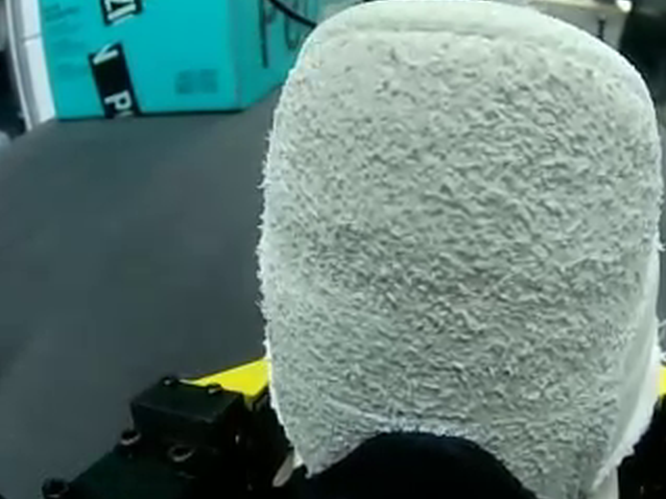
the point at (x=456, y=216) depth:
56 millimetres
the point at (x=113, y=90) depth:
405 millimetres
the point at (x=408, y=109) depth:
56 millimetres
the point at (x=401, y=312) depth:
61 millimetres
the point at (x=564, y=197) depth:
52 millimetres
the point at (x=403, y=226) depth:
59 millimetres
